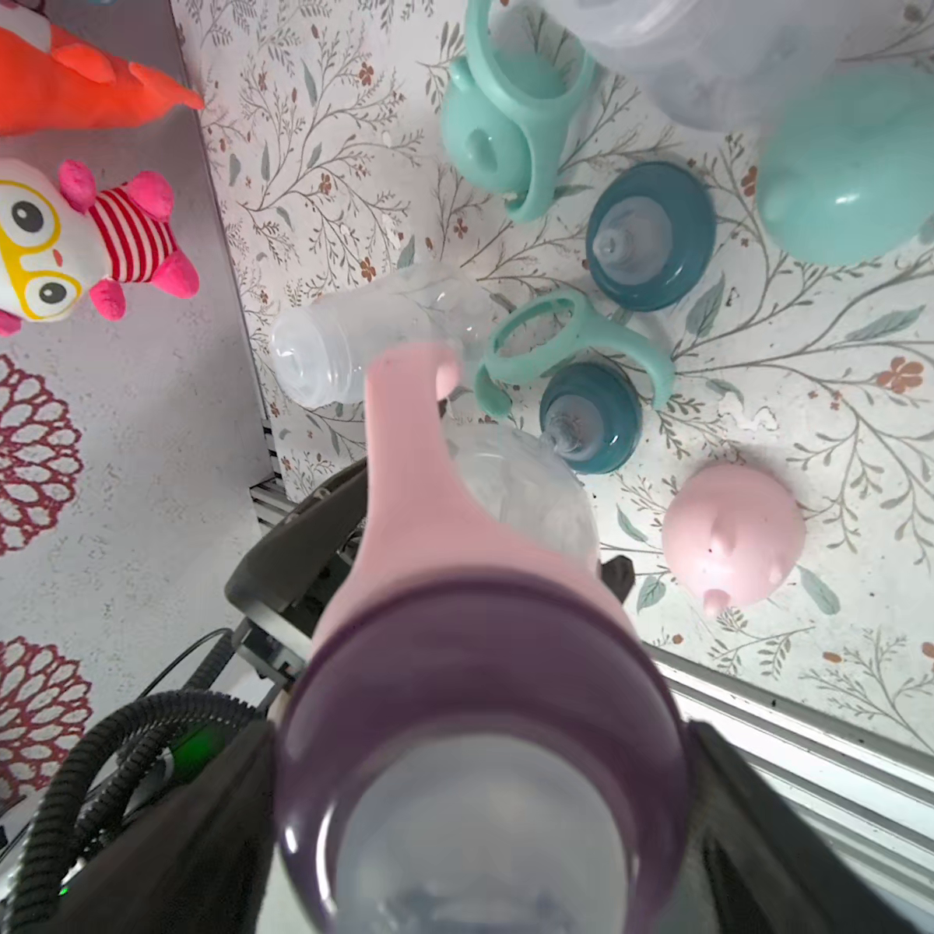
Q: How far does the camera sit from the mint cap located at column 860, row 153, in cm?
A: It's 17.9 cm away.
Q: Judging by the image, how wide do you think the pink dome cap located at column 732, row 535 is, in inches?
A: 2.8 in
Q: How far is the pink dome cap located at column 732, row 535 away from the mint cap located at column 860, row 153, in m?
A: It's about 0.152 m.
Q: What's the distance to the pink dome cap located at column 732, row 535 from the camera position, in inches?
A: 10.0 in from the camera.
